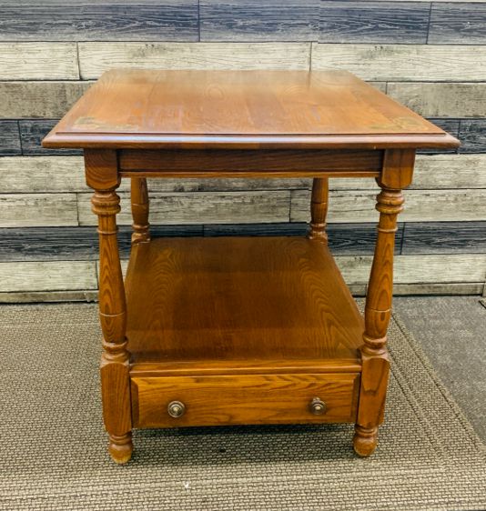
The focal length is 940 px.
What's the camera's distance to the turned wooden leg at (x=380, y=303) in metres?
Answer:
1.44 m or so.
How far from the camera would you say the table top at (x=239, y=113) is in metres?
Answer:
The camera is 1.40 m from the table top at (x=239, y=113).
Work out how far the table leg foot at (x=120, y=447) is from the camera's viewpoint. [metres]
Answer:
Around 1.52 m.
In three-dimensional space, how far apart are the table leg foot at (x=120, y=447) and the table top at (x=239, y=113) in metres?
Answer:
roughly 0.57 m
What is the depth value of the point at (x=15, y=394) in metres?
Answer:
It's 1.70 m away.
Straight-line distance, the turned wooden leg at (x=380, y=303) to the point at (x=474, y=160) in metres?
Answer:
Close to 0.63 m.
Find the distance between the point at (x=55, y=67) and the camera. [metres]
Answer:
I'd estimate 1.80 m.
